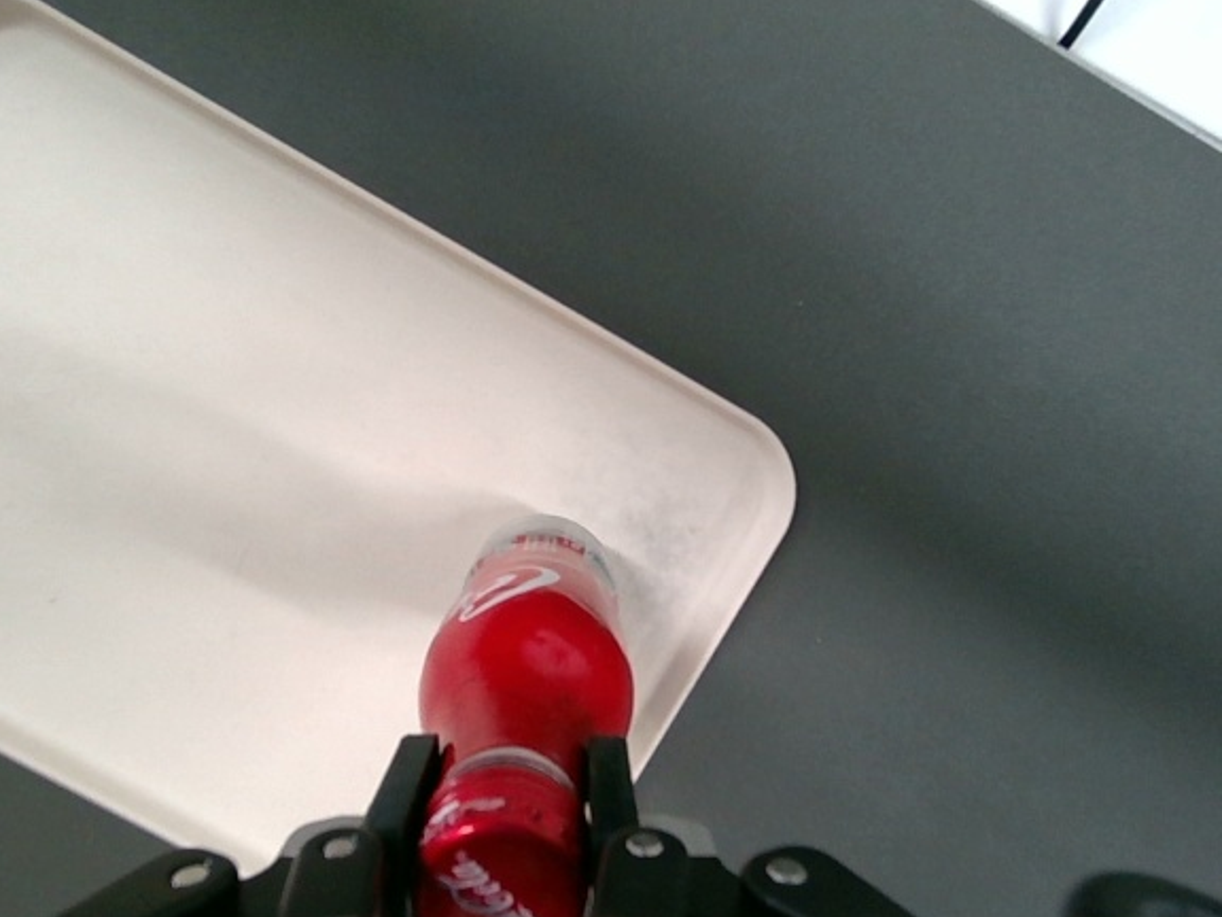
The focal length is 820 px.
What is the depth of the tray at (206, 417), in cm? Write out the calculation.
Actual size ~ 27.3 cm
Edge pixels: (60, 780), (391, 209)
Size in pixels = sqrt((391 - 60)**2 + (780 - 209)**2) = 660 px
Distance = focal length * actual size / size in pixels = 820 * 27.3 / 660 = 33.9 cm
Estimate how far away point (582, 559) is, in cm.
22.1
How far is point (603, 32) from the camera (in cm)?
31.5
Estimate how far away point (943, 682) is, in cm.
34.6
